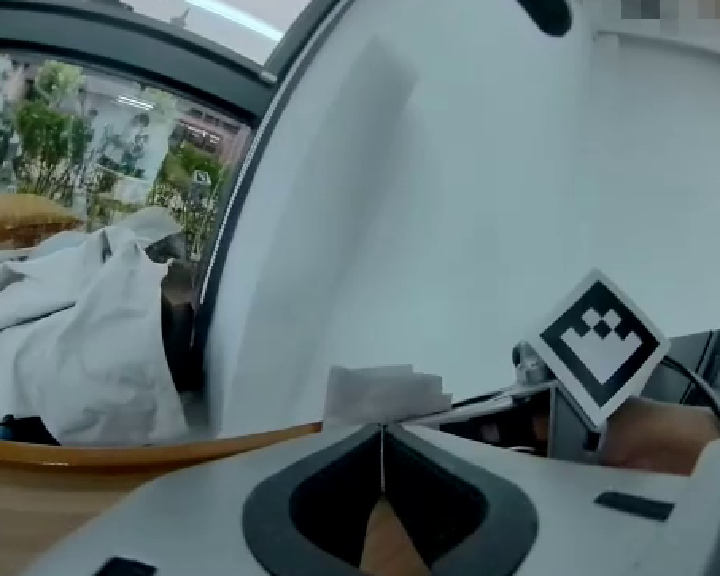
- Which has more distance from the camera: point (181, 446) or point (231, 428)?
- point (231, 428)
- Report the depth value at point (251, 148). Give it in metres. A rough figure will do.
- 0.40 m
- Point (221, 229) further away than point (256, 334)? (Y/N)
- Y
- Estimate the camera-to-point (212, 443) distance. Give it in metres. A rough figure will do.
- 0.12 m
